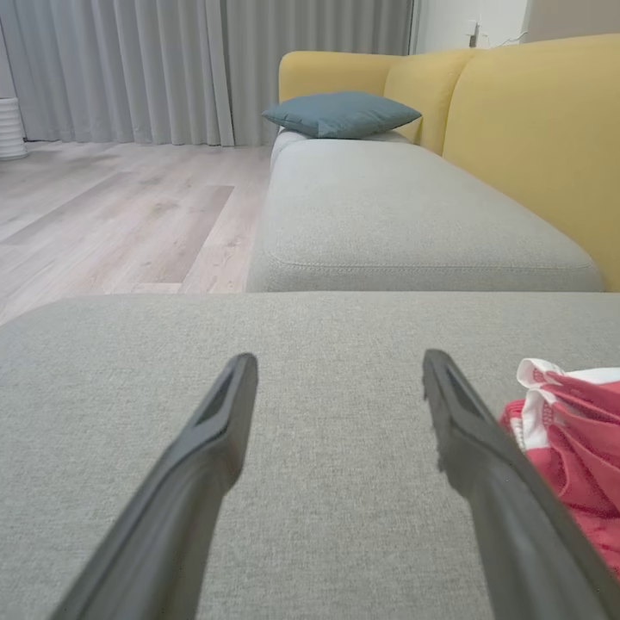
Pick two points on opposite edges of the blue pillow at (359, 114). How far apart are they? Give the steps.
True size ≈ 65.8 cm
Edges: (262, 114), (420, 114)
Size in the image = 420 - 262 = 158 px
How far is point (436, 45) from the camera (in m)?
2.526
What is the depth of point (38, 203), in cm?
189.3
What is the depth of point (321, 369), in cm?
31.4
